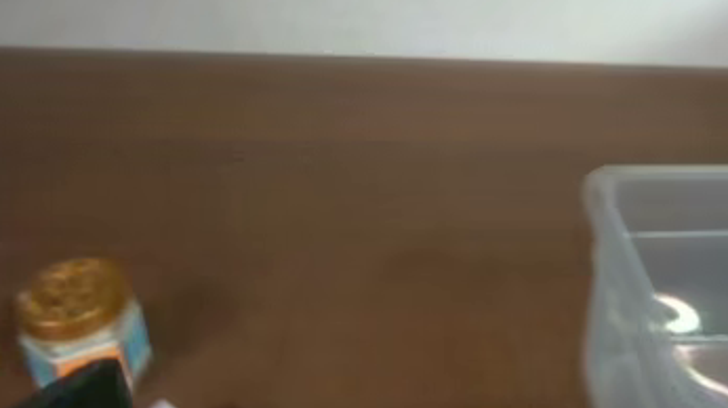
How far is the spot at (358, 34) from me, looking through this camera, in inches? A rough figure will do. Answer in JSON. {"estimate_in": 24}
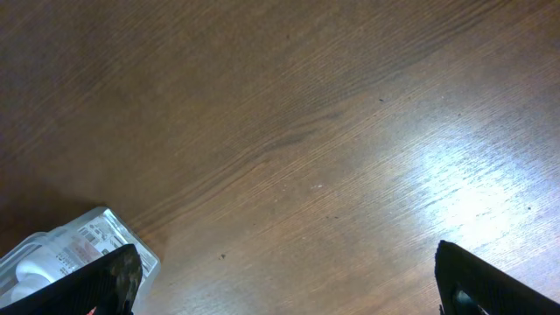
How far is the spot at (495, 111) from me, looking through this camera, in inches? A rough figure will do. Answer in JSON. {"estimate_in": 12}
